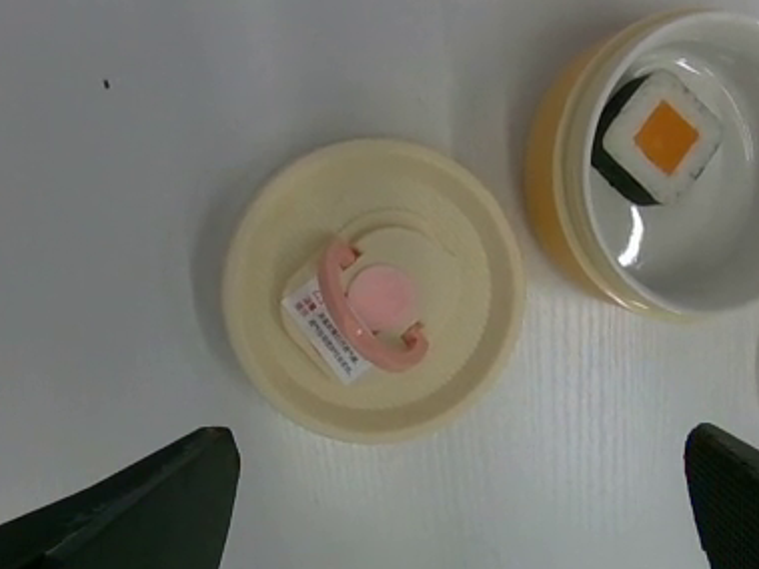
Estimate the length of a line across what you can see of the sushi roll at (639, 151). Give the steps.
Physical size ≈ 4.5 cm
Edge pixels: (609, 182), (695, 96)
Apparent size = √((695 − 609)² + (182 − 96)²) = 122 px
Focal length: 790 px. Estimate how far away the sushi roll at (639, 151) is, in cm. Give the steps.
Depth = focal length × physical size ÷ apparent size = 790 × 4.5 ÷ 122 = 29.1 cm
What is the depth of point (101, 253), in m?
0.278
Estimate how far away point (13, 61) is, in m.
0.260
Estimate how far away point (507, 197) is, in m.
0.316
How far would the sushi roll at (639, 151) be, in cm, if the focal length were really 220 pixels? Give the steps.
Depth = focal length × physical size ÷ apparent size = 220 × 4.5 ÷ 122 = 8.1 cm
